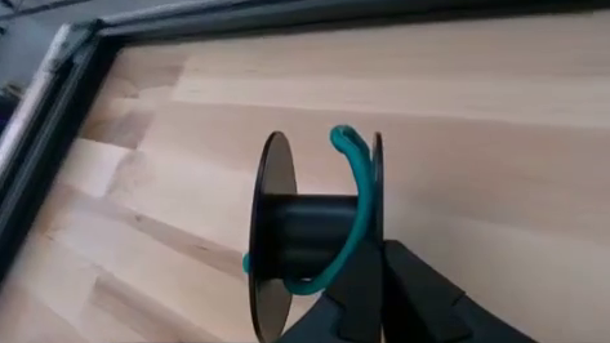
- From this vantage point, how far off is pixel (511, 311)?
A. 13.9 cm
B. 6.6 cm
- A. 13.9 cm
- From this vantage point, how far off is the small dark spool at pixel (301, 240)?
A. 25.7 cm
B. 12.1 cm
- B. 12.1 cm
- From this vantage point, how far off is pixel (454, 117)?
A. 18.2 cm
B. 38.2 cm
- A. 18.2 cm
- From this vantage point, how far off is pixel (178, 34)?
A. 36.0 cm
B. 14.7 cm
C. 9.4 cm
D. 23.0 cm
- A. 36.0 cm
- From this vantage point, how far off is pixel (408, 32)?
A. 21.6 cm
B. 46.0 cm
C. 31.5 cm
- A. 21.6 cm
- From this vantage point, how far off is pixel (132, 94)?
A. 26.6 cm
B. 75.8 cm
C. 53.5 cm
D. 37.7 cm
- D. 37.7 cm
